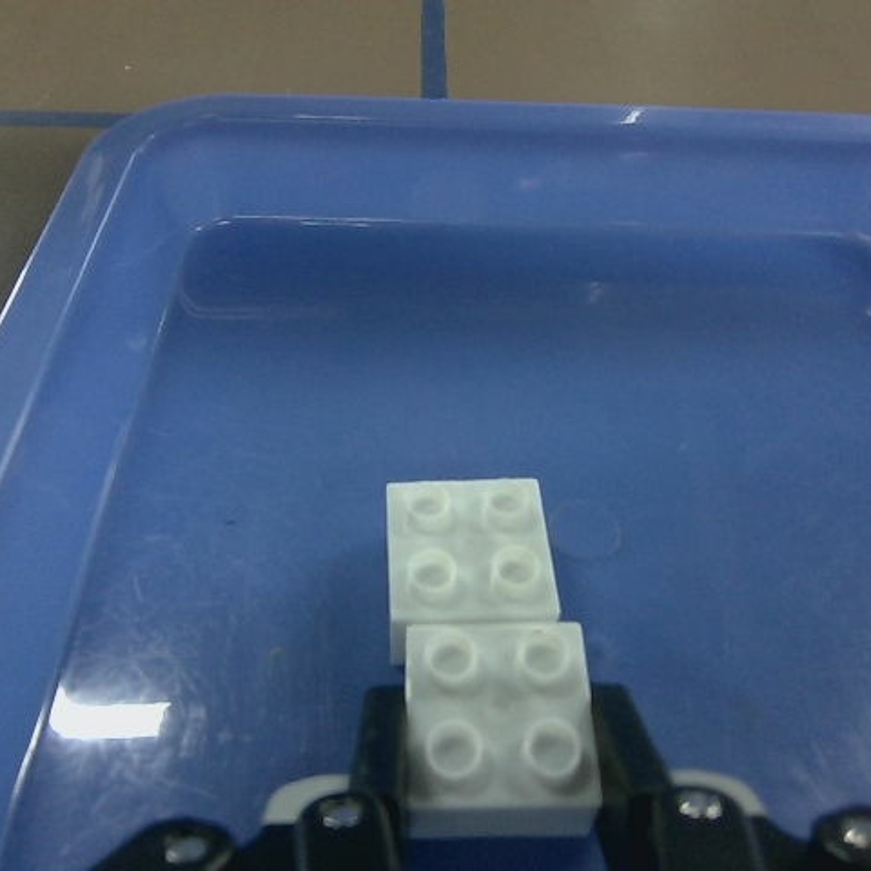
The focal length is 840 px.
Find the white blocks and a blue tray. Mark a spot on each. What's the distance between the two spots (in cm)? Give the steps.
White blocks: at (472, 545), depth ~ 16.5 cm
Blue tray: at (6, 409), depth ~ 17.2 cm
Difference in the image plane ~ 9.9 cm
Depth difference = 17.2 - 16.5 = 0.7 cm
Distance = sqrt(difference in the image plane**2 + depth difference**2) = sqrt(9.9**2 + 0.7**2) = 9.9 cm
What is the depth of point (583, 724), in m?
0.140
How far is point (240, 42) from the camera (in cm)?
34.6
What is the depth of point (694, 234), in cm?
26.5
